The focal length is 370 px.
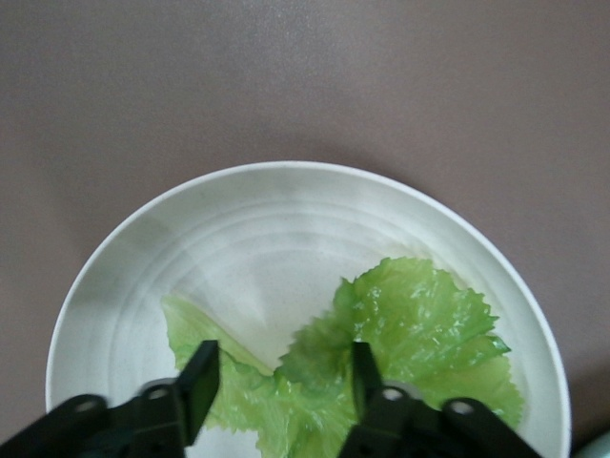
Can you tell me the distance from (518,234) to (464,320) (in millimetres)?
55

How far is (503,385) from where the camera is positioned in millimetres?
146

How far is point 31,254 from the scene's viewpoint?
0.628 feet

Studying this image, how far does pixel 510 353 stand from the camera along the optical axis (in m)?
0.152

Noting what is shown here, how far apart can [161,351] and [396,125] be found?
0.154 m

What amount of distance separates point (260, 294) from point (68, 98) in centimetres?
13.4

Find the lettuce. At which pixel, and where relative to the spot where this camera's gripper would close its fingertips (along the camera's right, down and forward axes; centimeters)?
[399,329], offset (4.7, -2.3, -1.5)

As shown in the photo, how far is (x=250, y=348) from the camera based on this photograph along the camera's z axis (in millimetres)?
175

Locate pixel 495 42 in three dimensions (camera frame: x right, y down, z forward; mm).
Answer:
(82, -83, 160)

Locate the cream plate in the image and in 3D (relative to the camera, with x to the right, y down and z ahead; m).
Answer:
[247,210], at (-0.027, -0.010, 0.162)

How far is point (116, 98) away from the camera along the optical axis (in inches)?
6.98

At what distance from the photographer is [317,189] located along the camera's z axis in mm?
154

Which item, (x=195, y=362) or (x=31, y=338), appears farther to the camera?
(x=31, y=338)

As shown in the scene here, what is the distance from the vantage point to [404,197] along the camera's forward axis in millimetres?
147

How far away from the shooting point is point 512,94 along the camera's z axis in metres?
0.163

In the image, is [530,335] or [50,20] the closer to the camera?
[530,335]

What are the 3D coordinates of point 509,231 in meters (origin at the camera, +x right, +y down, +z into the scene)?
(0.093, -0.001, 0.170)

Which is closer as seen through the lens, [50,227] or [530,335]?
[530,335]

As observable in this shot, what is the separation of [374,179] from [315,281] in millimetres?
55
